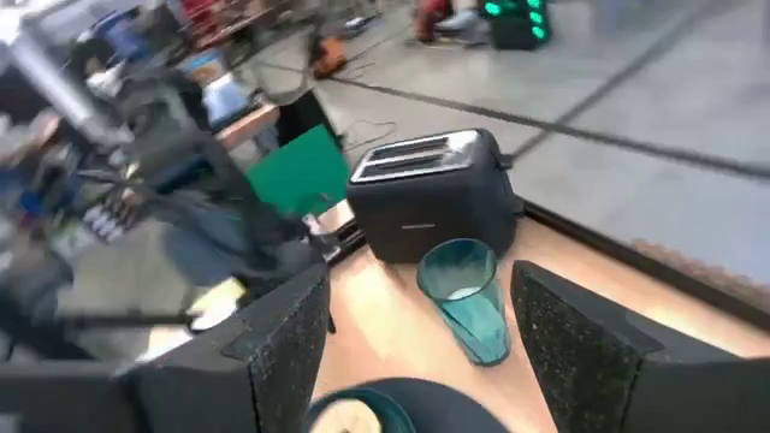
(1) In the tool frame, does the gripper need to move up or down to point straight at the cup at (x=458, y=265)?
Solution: down
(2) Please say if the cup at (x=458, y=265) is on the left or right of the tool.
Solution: right
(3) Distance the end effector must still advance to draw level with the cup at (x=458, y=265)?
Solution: 316 millimeters
